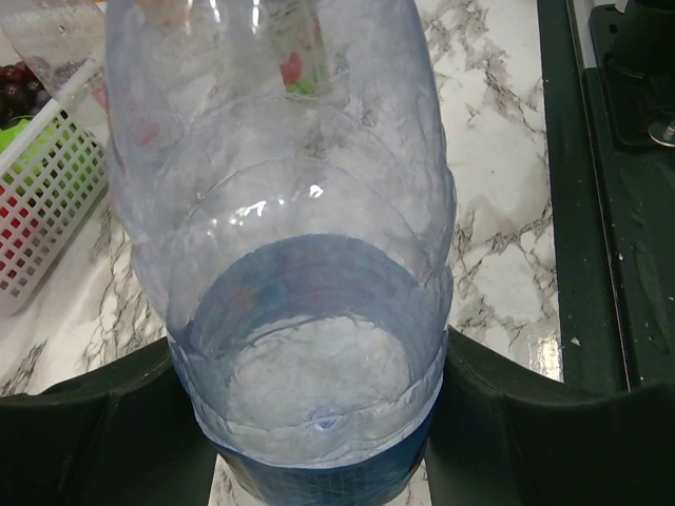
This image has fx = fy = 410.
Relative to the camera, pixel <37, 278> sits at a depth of 35 centimetres.
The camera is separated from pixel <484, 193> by 32 centimetres.
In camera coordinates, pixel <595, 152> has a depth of 33 centimetres.
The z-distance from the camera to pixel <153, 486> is 8 centimetres.
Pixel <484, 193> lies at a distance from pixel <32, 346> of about 38 centimetres.
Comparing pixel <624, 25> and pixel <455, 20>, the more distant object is pixel <455, 20>.
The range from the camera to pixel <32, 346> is 33 centimetres.
